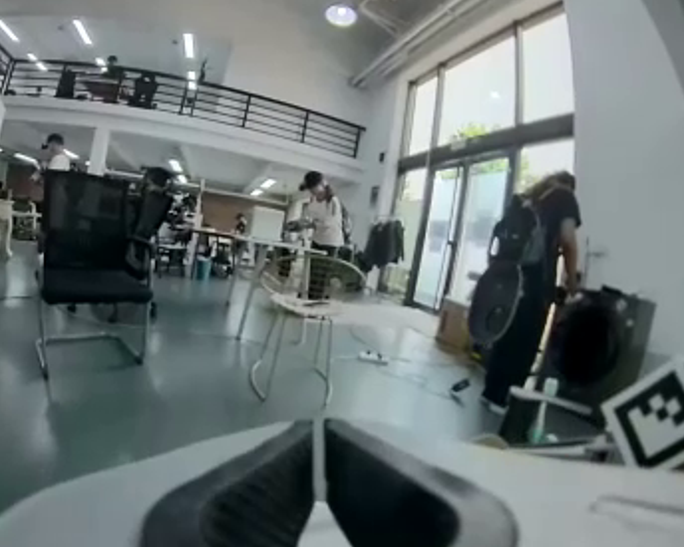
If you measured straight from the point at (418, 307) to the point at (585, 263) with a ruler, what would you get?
That's roughly 2.62 metres.
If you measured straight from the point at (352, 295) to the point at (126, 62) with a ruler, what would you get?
That's roughly 7.80 metres.
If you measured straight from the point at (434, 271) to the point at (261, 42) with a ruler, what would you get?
That's roughly 5.35 metres.
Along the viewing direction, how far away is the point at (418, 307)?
Looks like 4.66 metres.
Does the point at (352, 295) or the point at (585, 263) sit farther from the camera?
Probably the point at (352, 295).
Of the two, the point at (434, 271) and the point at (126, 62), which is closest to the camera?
Closer: the point at (434, 271)
